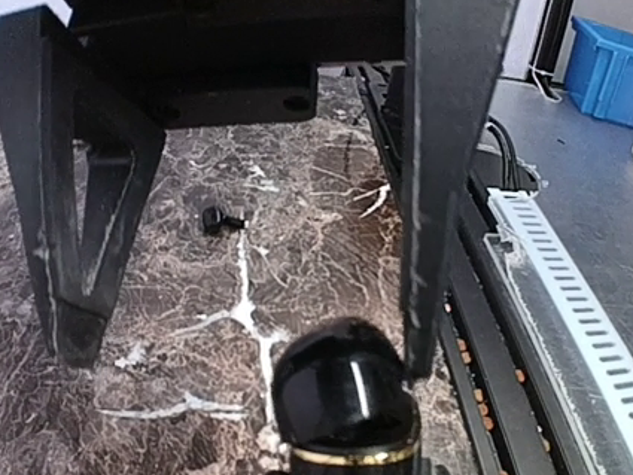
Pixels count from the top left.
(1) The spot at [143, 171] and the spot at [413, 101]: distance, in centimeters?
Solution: Just about 8.9 cm.
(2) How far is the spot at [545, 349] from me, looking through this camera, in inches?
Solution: Estimated at 10.9 in.
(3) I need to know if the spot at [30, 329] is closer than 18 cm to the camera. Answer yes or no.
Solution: no
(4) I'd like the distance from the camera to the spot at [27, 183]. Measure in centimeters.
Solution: Close to 9.5 cm.
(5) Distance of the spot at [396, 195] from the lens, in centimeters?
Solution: 40.7 cm from the camera.
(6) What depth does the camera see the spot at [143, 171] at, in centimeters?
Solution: The spot at [143, 171] sits about 14.2 cm away.
